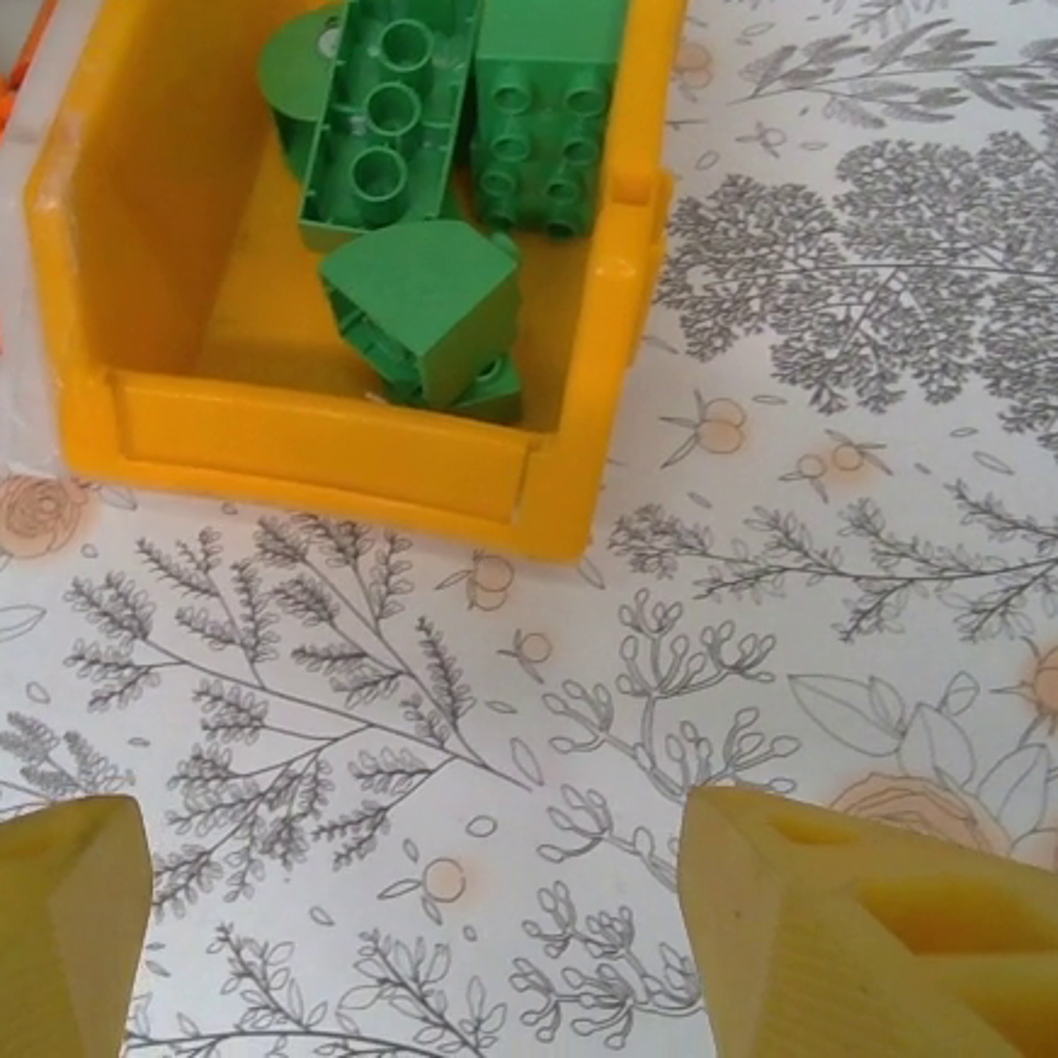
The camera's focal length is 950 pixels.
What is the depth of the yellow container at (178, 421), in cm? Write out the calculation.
Actual span ~ 12.2 cm
Opposite edges: (43, 140), (660, 231)
Span in pixels = sqrt((660 - 43)**2 + (231 - 140)**2) = 624 px
Distance from the camera = focal length * actual span / span in pixels = 950 * 12.2 / 624 = 18.6 cm
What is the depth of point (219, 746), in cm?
22.1
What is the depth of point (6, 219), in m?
0.19
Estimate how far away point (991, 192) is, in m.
0.25
